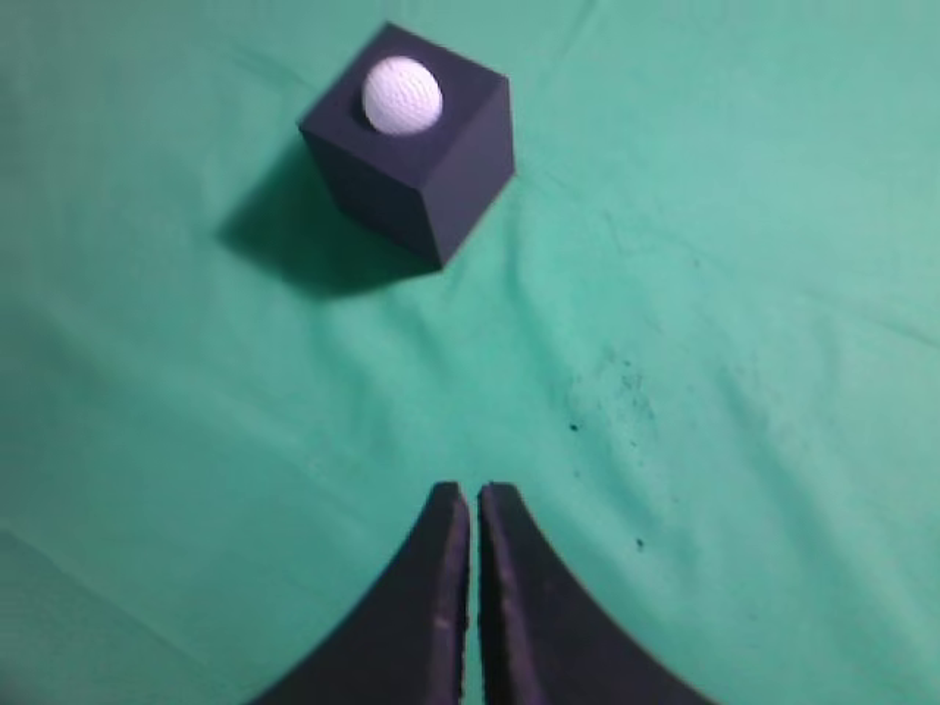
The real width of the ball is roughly 4.0 cm.
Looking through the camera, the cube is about 36.0 cm away.
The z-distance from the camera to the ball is 36.1 cm.
